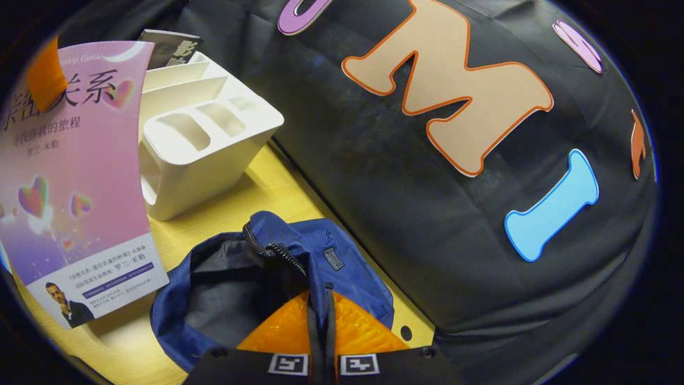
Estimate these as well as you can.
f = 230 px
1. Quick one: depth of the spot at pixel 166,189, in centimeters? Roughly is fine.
20cm
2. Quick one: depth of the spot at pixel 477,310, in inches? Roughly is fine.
17in
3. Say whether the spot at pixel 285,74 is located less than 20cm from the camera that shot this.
No
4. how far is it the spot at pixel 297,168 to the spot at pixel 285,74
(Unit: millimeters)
288mm
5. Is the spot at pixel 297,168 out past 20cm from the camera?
Yes
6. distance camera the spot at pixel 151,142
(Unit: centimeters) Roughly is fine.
18cm
